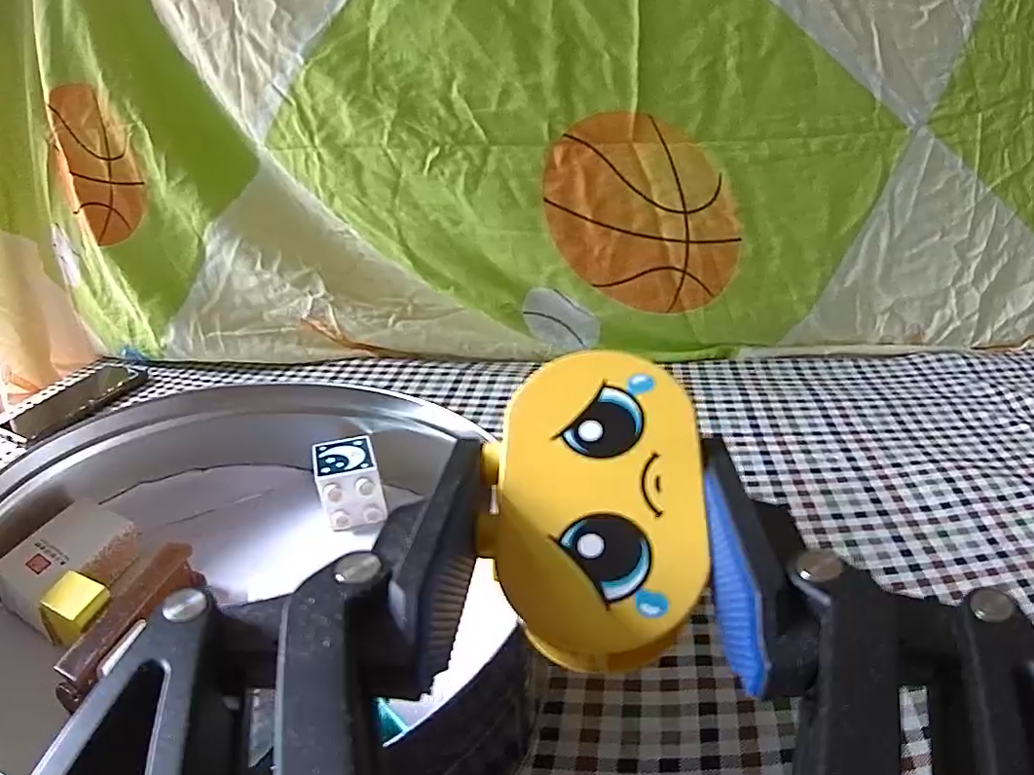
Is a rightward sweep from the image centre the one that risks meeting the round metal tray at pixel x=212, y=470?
no
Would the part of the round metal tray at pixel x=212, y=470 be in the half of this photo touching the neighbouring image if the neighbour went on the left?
yes
